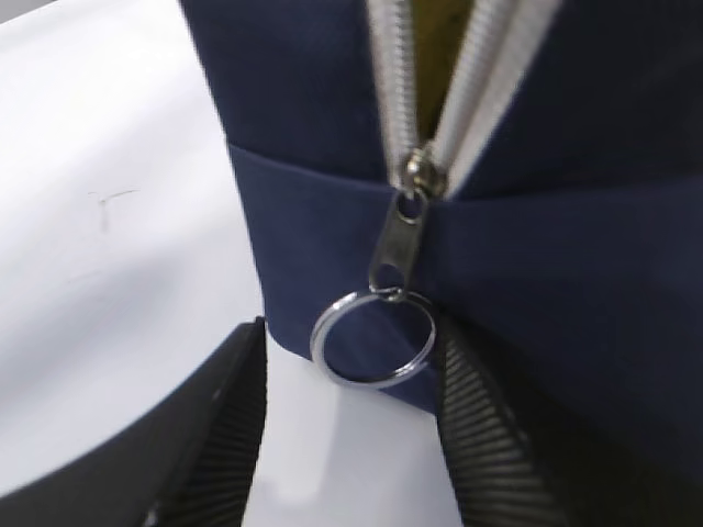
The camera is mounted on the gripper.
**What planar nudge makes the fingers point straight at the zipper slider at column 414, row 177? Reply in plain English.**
I'd say 1 cm right and 4 cm up.

